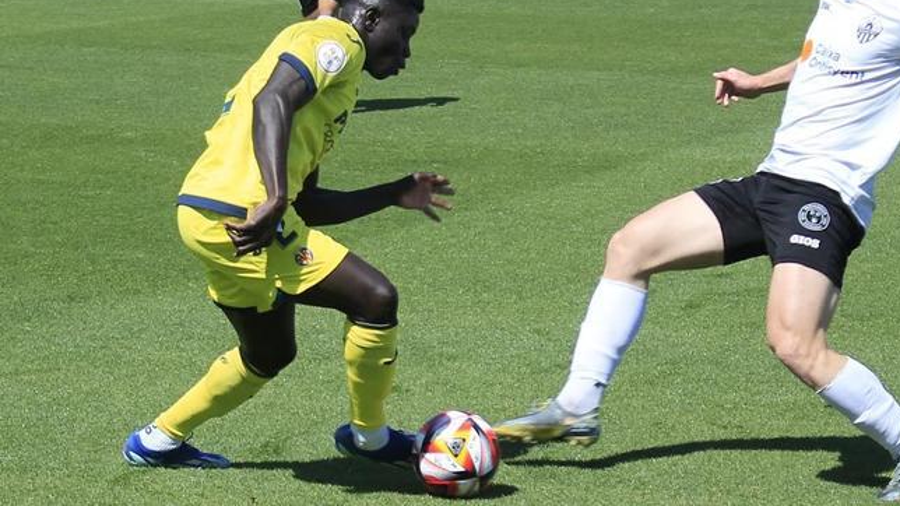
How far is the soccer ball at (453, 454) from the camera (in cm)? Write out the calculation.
Endpoints: (458, 410), (458, 498)
Physical size ~ 26.4 cm
Size in pixels = 498 - 410 = 88 px
Focal length ~ 3730 px
Depth = focal length * physical size / size in pixels = 3730 * 26.4 / 88 = 1119.0 cm
